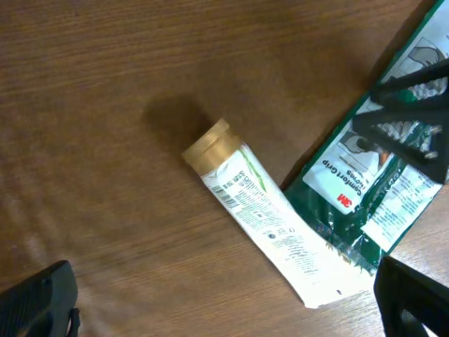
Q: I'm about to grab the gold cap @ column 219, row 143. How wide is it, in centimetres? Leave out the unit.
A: 2.6
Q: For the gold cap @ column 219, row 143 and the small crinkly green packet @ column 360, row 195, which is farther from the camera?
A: small crinkly green packet
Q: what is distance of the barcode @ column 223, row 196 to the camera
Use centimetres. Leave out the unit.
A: 25.3
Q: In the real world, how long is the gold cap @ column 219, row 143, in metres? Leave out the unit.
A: 0.044
